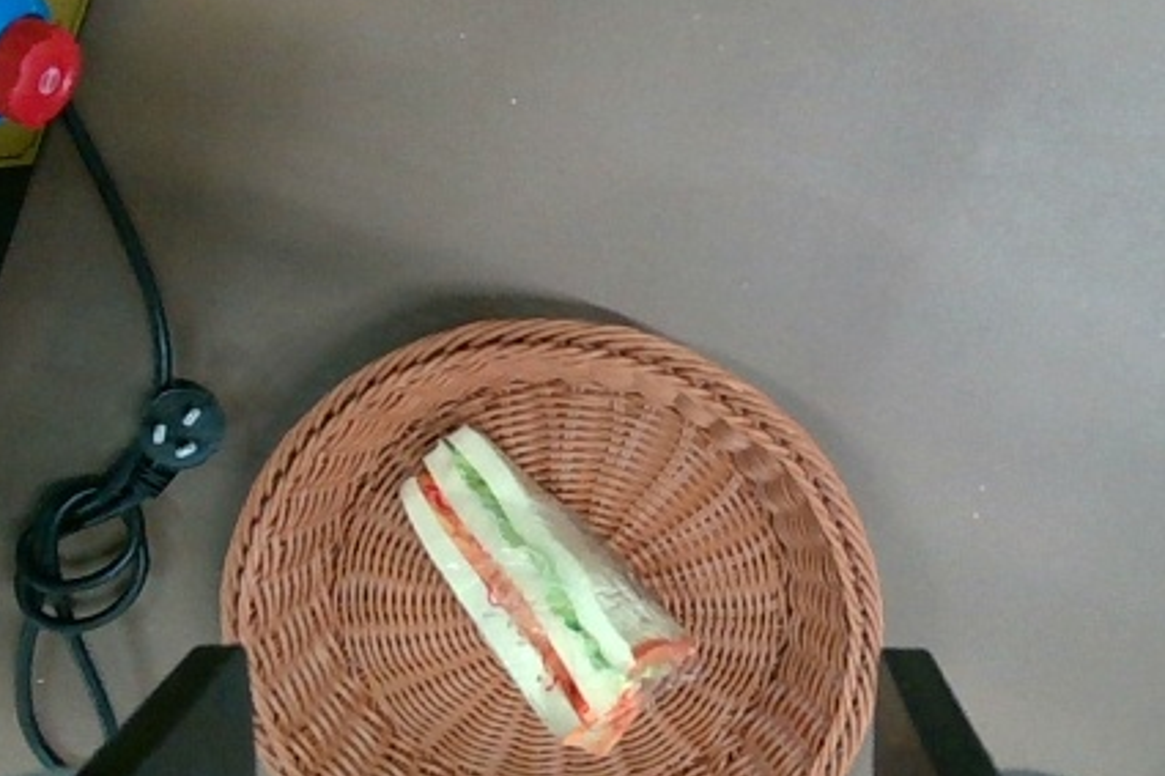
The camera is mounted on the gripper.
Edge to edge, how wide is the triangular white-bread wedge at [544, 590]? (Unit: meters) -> approx. 0.058 meters
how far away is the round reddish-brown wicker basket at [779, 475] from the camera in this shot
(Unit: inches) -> approx. 18.3 inches
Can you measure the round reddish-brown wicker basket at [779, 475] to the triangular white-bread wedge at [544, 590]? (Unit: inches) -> approx. 4.5 inches
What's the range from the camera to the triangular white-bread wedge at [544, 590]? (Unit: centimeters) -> approx. 42.0 centimeters
